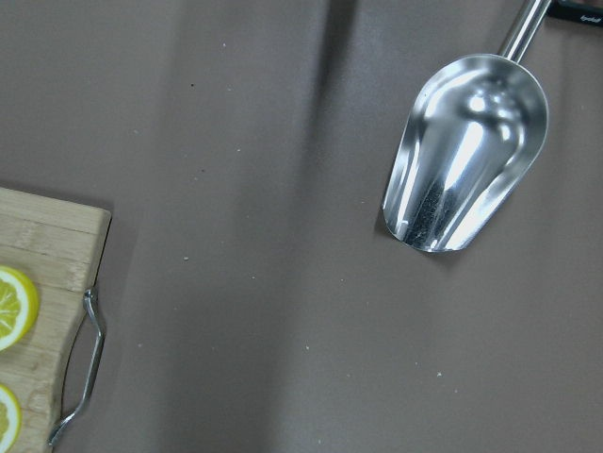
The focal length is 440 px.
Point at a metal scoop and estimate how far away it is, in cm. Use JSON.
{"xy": [466, 156], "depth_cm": 32.6}
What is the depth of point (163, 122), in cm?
35.9
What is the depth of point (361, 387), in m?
0.334
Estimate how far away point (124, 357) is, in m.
0.337
